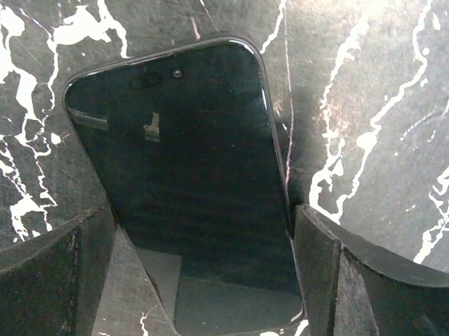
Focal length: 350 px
Find the true width of the phone @ column 190, row 192. (in cm)
=> 7.1 cm
